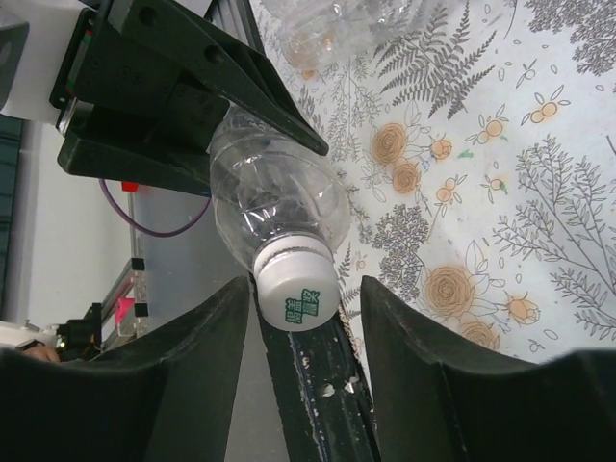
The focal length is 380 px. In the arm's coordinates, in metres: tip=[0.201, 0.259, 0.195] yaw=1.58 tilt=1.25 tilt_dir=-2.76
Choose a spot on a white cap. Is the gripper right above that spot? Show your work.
White cap: at (294, 271)
Where the gripper would land: (304, 283)
Offset right in the image: about 0.014 m (as if seen from straight overhead; perspective puts the point's pixel left of the landing spot)
Offset up in the image: about 0.002 m
Image right, in the arm's axes = (cos(yaw), sin(yaw)) = (cos(1.58), sin(1.58)) = (-0.009, 1.000)
Image up, in the arm's axes = (-sin(yaw), cos(yaw)) = (-1.000, -0.009)
Move = offset right * image right + offset up * image up = 0.014 * (-0.009, 1.000) + 0.002 * (-1.000, -0.009) = (-0.002, 0.014) m
Goal = tip + move = (0.201, 0.259) + (-0.002, 0.014) = (0.199, 0.273) m
Distance to move = sqrt((-0.002)^2 + 0.014^2) = 0.014 m
Lined up (within 0.02 m)? 0.014 < 0.02, so yes
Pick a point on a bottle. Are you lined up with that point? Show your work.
Bottle: at (281, 201)
Where the gripper would land: (304, 283)
Offset right in the image: about -0.005 m
Offset up in the image: about 0.033 m
Image right, in the arm's axes = (cos(yaw), sin(yaw)) = (cos(1.58), sin(1.58)) = (-0.009, 1.000)
Image up, in the arm's axes = (-sin(yaw), cos(yaw)) = (-1.000, -0.009)
Move = offset right * image right + offset up * image up = -0.005 * (-0.009, 1.000) + 0.033 * (-1.000, -0.009) = (-0.033, -0.005) m
Goal = tip + move = (0.201, 0.259) + (-0.033, -0.005) = (0.168, 0.254) m
Distance to move = sqrt((-0.033)^2 + (-0.005)^2) = 0.033 m
Lined up (within 0.02 m)? 0.033 >= 0.02, so no
